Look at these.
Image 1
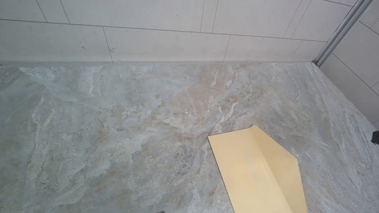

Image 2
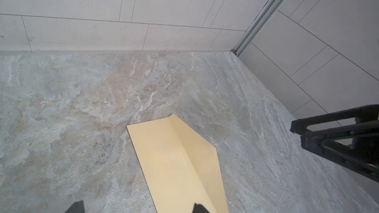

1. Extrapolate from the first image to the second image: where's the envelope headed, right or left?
left
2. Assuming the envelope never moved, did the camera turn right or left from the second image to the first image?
left
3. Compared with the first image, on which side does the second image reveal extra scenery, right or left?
right
